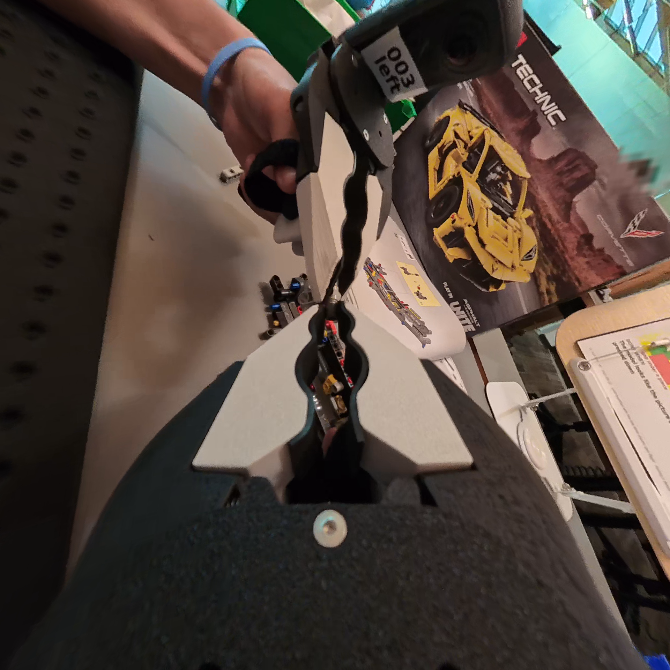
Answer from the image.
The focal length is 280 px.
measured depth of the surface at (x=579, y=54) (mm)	3396
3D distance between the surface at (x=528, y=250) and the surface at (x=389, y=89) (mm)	310
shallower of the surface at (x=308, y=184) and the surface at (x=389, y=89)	surface at (x=308, y=184)
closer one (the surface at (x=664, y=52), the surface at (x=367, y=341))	surface at (x=367, y=341)
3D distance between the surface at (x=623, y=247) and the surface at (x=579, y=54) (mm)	5201
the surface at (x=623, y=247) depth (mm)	328
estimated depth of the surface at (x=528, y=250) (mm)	390
